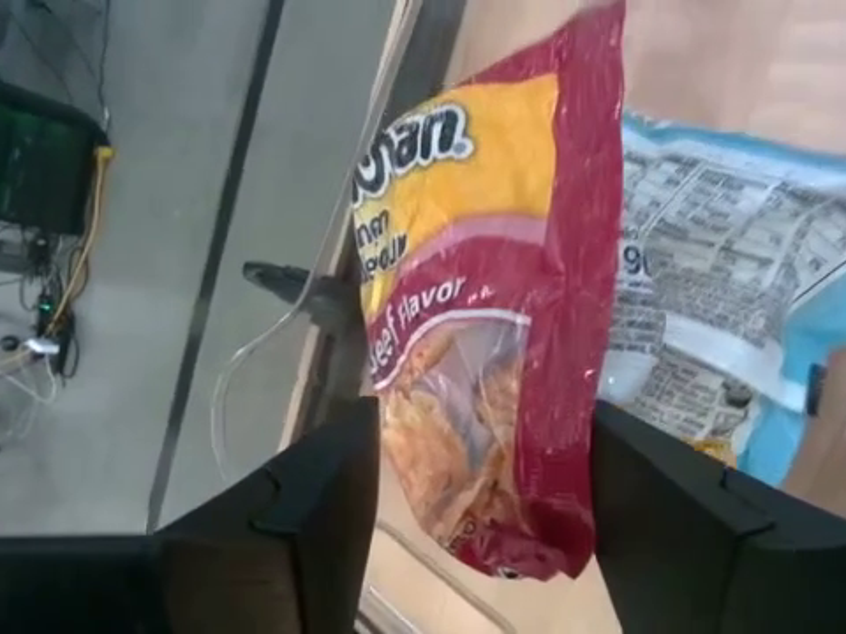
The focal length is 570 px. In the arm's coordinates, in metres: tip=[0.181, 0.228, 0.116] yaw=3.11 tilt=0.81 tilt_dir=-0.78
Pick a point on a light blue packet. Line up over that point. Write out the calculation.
Light blue packet: at (746, 302)
Going straight down, the gripper lands at: (482, 421)
Gap right in the image ≈ 0.035 m
Gap up in the image ≈ 0.030 m
Image right, in the arm's axes = (cos(yaw), sin(yaw)) = (cos(3.11), sin(3.11)) = (-1.000, 0.032)
Image up, in the arm's axes = (-sin(yaw), cos(yaw)) = (-0.032, -1.000)
Move = gap right × image right + gap up × image up = 0.035 × (-1.000, 0.032) + 0.030 × (-0.032, -1.000) = (-0.036, -0.029) m
New position = tip + move = (0.181, 0.228) + (-0.036, -0.029) = (0.145, 0.199) m
Length of the move = √((-0.036)² + (-0.029)²) = 0.046 m
Lined up already (within 0.02 m)? 0.046 ≥ 0.02, so no
